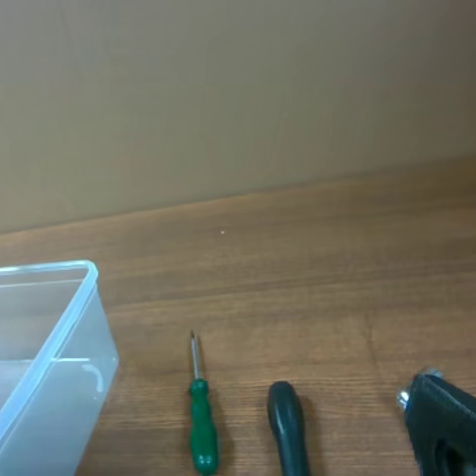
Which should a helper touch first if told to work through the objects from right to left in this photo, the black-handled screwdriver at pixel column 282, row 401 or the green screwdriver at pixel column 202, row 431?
the black-handled screwdriver
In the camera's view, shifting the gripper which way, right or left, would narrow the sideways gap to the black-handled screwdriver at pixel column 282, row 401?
right
